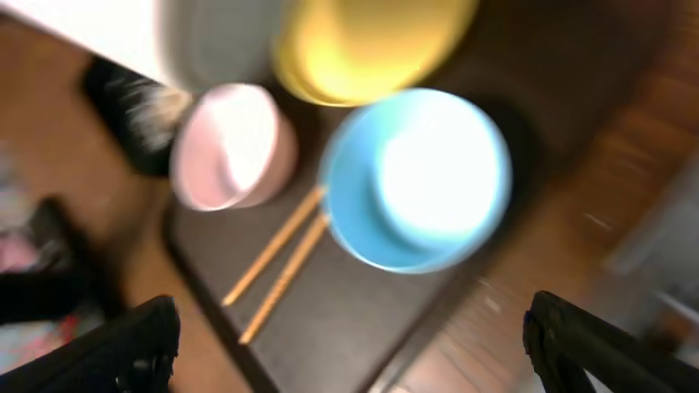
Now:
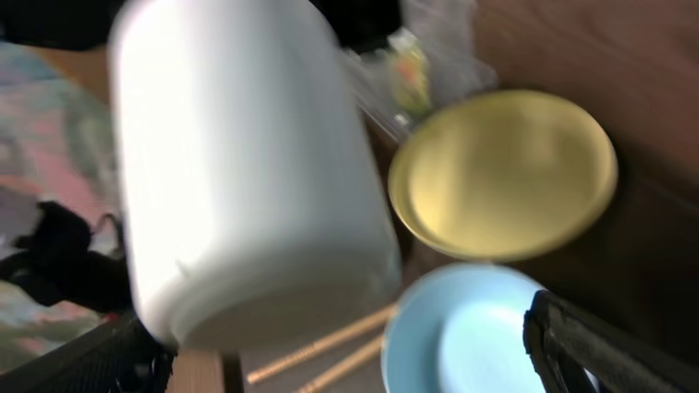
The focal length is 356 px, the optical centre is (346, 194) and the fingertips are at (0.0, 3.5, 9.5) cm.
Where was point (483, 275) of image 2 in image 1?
[400, 99]
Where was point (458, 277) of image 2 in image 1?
[378, 109]
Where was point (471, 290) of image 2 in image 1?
[392, 121]
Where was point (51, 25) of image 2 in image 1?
out of view
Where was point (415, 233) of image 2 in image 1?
[318, 101]
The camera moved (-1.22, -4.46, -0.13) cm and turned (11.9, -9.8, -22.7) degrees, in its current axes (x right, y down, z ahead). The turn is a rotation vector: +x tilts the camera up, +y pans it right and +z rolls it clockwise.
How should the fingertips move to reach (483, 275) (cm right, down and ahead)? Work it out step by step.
Same point in image 1: (400, 99)
Lens distortion: small
Corrected for the turn = (400, 99) rotated by (-11.9, 9.8, 22.7) degrees = (480, 211)
Shift in y = 211 - 275 = -64 px
Pixels from centre = 211 - 194 = 17 px
Depth = (focal length · move down - pixels from centre · move ahead) / shift = (356 · (-4.46) - 17 · (-0.13)) / (-64) = (-1587.76 - (-2.21)) / (-64) = -1585.55 / (-64) = 24.8 cm
Right of the camera = (x - centre x) · depth / focal length = (483 - 346) · 24.8 / 356 = 9.5 cm
Down from the camera = (y - centre y) · depth / focal length = (275 - 194) · 24.8 / 356 = 5.6 cm
From the fingertips = (right, down, depth) - fingertips = (9.5, 5.6, 24.8) - (0.0, 3.5, 9.5) = (9.5, 2.1, 15.3) cm
If I closed now, would that point be between the fingertips? no
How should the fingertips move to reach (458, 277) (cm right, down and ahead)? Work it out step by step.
Same point in image 1: (378, 109)
Lens distortion: small
Corrected for the turn = (378, 109) rotated by (-11.9, 9.8, 22.7) degrees = (455, 212)
Shift in y = 212 - 277 = -65 px
Pixels from centre = 212 - 194 = 18 px
Depth = (focal length · move down - pixels from centre · move ahead) / shift = (356 · (-4.46) - 18 · (-0.13)) / (-65) = (-1587.76 - (-2.34)) / (-65) = -1585.42 / (-65) = 24.4 cm
Right of the camera = (x - centre x) · depth / focal length = (458 - 346) · 24.4 / 356 = 7.7 cm
Down from the camera = (y - centre y) · depth / focal length = (277 - 194) · 24.4 / 356 = 5.7 cm
From the fingertips = (right, down, depth) - fingertips = (7.7, 5.7, 24.4) - (0.0, 3.5, 9.5) = (7.7, 2.2, 14.9) cm
If I closed now, would that point be between the fingertips? no
